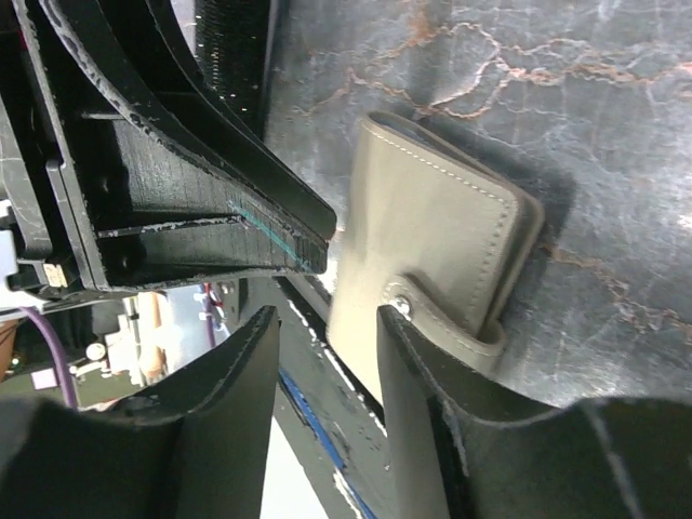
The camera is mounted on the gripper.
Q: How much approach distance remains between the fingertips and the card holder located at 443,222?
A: 0.019 metres
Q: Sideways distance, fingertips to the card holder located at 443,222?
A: 0.035 metres to the right
